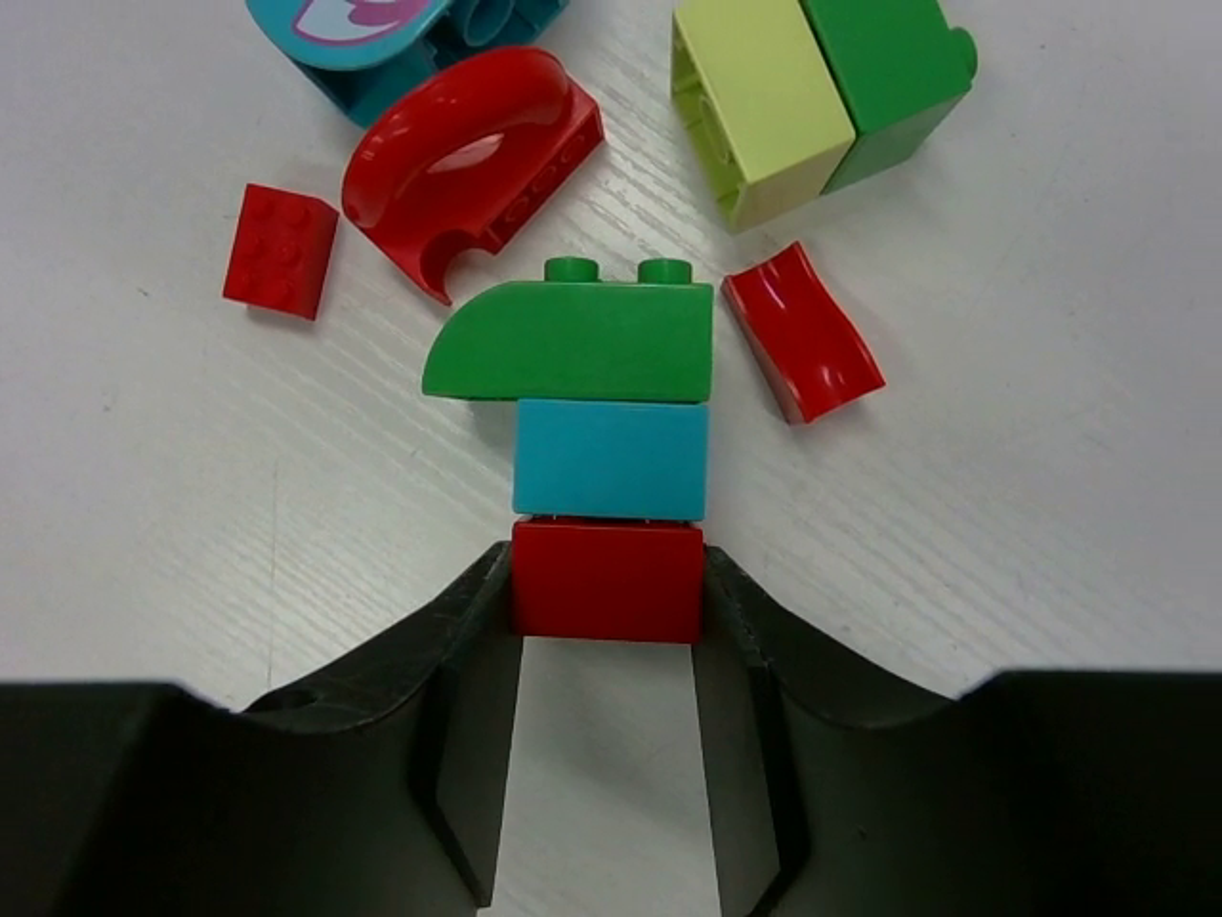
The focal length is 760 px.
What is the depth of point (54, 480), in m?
0.162
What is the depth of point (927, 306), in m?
0.148
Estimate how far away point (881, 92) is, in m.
0.118
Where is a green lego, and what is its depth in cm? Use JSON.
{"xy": [569, 335], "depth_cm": 12.1}
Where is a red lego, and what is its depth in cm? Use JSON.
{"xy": [287, 230], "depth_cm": 14.9}
